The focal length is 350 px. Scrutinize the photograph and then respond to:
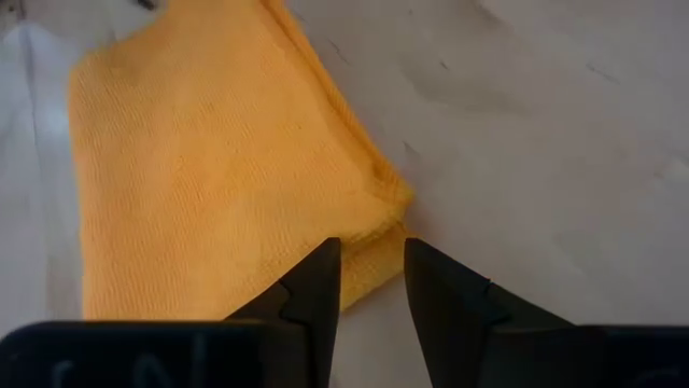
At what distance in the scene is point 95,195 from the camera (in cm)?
19.2

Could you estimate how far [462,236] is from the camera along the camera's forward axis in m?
0.135

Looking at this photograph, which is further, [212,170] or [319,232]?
[212,170]

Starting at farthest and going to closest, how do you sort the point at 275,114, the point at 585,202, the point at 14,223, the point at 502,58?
the point at 14,223 → the point at 275,114 → the point at 502,58 → the point at 585,202

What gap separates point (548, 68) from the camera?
0.143 meters

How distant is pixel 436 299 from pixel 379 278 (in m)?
0.057

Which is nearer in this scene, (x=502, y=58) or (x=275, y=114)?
(x=502, y=58)

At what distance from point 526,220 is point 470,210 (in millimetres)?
20

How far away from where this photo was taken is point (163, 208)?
186 mm

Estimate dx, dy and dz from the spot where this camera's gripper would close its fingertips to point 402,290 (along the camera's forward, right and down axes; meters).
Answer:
(0.027, 0.011, 0.017)

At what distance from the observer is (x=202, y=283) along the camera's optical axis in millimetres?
164

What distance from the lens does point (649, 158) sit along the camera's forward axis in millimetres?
120

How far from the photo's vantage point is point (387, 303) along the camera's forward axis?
13.7 centimetres

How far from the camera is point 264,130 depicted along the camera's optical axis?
0.589 ft

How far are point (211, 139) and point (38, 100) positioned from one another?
0.701 ft

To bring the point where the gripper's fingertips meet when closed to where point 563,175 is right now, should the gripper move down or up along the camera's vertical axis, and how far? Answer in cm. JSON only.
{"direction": "up", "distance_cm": 2.7}

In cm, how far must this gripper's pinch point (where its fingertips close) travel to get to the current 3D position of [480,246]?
4.6

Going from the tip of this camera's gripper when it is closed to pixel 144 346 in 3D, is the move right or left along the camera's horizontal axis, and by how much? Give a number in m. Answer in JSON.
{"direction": "left", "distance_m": 0.030}

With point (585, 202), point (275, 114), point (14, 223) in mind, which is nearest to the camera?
point (585, 202)

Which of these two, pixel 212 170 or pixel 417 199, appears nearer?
pixel 417 199

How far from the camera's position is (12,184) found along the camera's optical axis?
0.261 metres

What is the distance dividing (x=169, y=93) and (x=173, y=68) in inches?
0.66

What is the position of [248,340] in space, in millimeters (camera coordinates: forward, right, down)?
(34, -10, 14)

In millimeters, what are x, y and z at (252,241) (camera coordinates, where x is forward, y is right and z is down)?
(160, -43, 20)

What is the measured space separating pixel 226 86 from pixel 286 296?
0.538 feet

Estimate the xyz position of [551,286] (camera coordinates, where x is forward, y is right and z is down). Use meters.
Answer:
(0.119, 0.070, 0.030)
